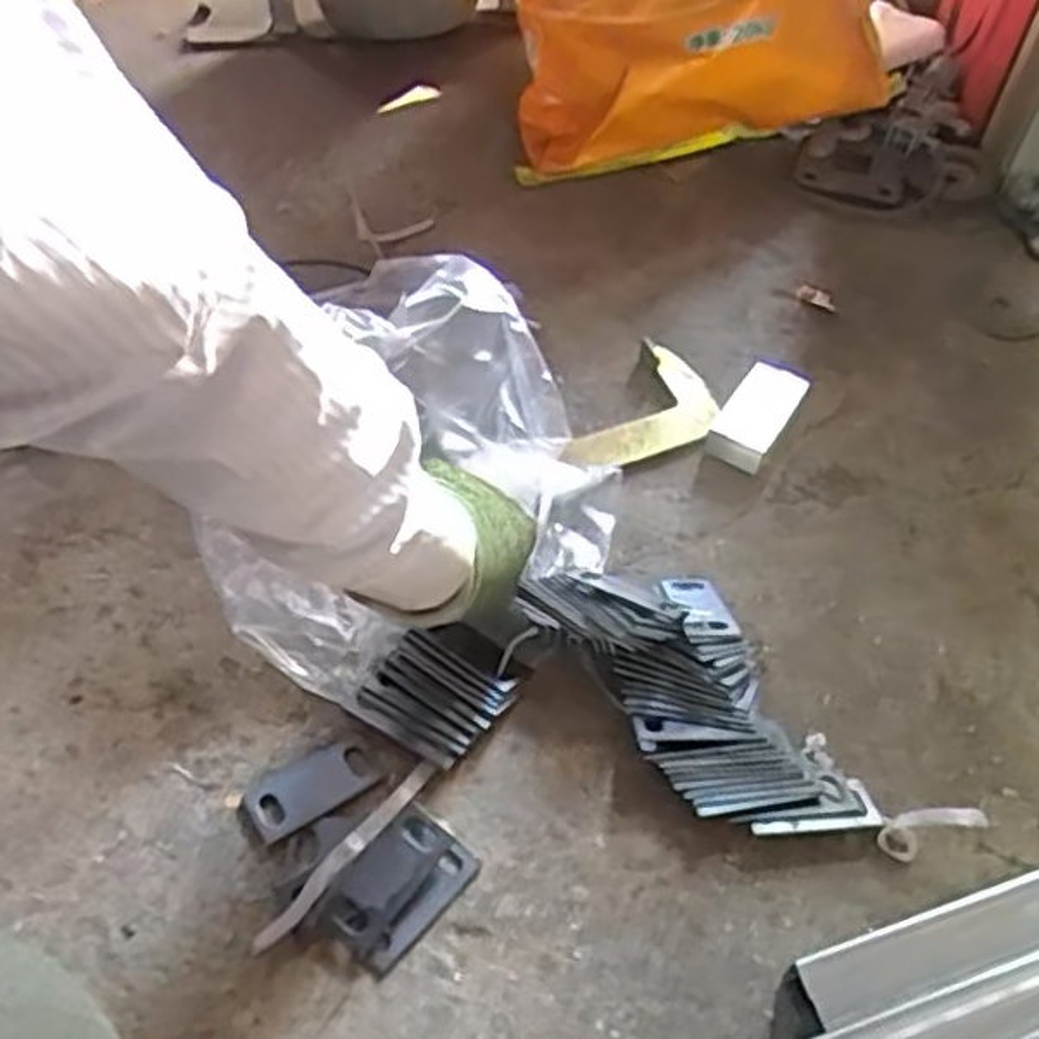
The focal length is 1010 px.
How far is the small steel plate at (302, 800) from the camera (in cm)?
68.0
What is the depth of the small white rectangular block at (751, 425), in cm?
88.2
